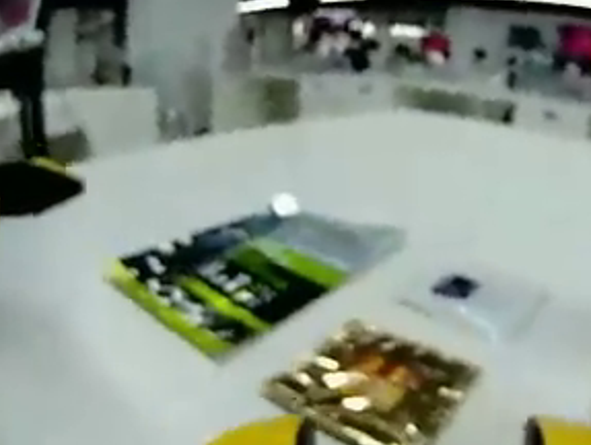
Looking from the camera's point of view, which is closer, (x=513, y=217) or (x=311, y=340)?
(x=311, y=340)

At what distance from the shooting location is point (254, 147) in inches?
23.48

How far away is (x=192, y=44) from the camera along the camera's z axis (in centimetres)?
373.3

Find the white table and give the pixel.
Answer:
(17, 439)

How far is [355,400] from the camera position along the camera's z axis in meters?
0.15

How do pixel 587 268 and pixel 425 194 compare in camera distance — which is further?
pixel 425 194

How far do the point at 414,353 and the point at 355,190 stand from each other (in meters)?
0.24

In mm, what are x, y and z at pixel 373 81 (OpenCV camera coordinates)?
(451, -871, 2568)

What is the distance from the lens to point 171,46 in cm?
364.3

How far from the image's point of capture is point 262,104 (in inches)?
129.10

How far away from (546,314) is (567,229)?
14.4cm

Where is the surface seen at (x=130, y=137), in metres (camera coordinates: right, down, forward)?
(-0.777, -0.380, 1.892)

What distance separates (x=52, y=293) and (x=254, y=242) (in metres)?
0.14

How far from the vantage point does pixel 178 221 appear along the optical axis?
13.15 inches

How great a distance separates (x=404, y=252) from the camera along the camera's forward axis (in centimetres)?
27.0

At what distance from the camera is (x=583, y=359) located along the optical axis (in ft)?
0.50

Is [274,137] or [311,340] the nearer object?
[311,340]

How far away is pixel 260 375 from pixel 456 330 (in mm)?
91
